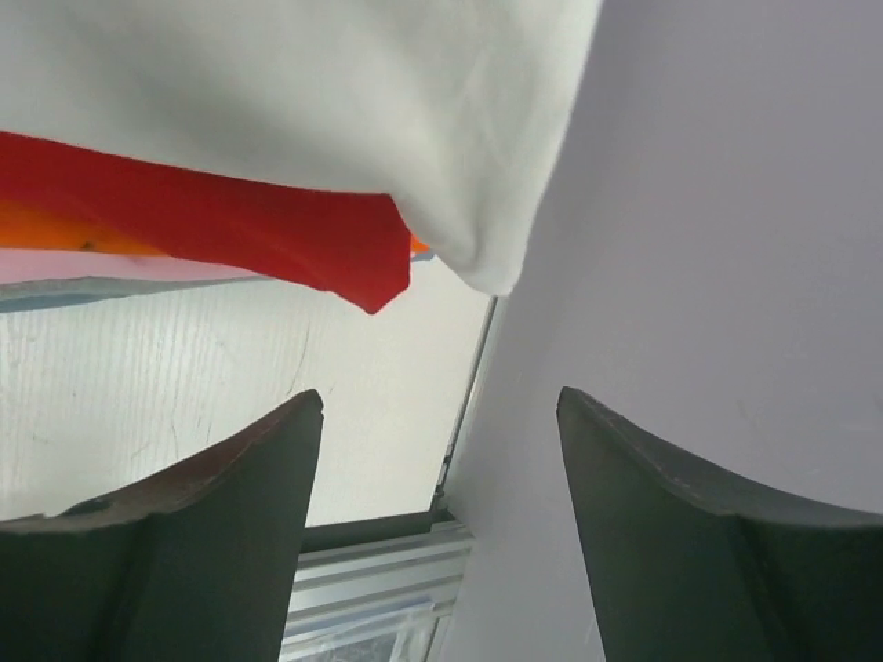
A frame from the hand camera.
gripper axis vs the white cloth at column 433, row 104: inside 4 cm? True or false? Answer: False
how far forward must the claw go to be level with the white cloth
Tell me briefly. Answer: Approximately 3.9 cm.
